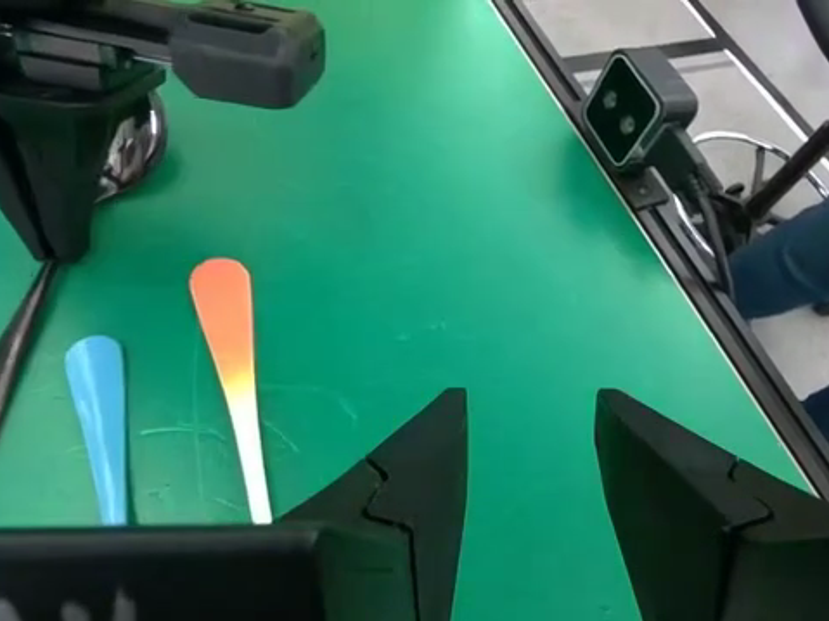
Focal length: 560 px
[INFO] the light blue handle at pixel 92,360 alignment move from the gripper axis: left: 5.9 inches / down: 1.0 inches
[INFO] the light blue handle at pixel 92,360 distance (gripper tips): 6.8 inches
